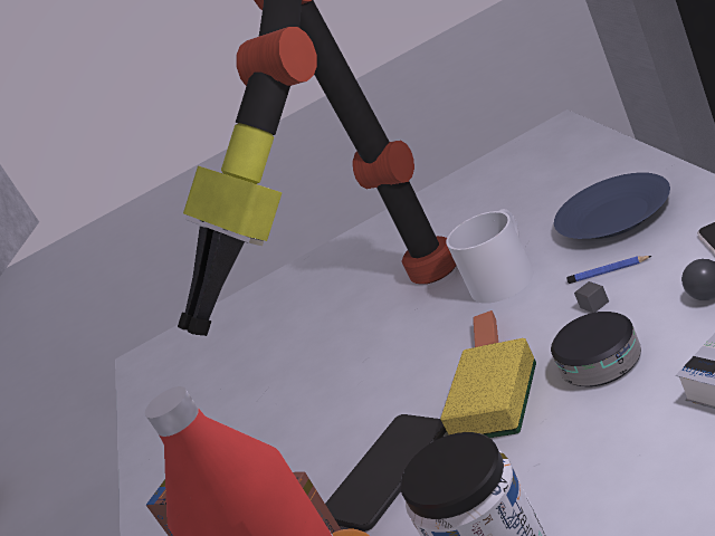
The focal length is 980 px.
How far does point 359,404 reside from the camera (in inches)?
44.36

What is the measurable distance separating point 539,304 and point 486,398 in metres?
0.207

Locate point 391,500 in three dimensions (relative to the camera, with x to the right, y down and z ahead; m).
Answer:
(0.033, 0.225, 0.949)

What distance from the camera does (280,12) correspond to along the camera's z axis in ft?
3.341

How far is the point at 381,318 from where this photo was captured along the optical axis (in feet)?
4.189

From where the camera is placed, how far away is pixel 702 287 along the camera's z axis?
0.974 m

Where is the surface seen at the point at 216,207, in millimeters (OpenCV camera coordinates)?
(-138, -59, 962)

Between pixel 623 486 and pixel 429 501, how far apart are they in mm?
202

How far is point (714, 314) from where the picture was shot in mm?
973

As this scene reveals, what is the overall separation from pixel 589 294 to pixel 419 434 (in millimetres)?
242

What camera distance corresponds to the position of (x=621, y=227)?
1.191m

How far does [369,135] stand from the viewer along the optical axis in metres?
1.215

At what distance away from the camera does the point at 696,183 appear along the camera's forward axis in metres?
1.207

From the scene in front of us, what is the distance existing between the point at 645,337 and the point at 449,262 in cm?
35.4

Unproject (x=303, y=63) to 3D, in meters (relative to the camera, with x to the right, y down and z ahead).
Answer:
(-0.053, -0.200, 0.958)

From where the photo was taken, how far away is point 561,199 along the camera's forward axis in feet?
4.379
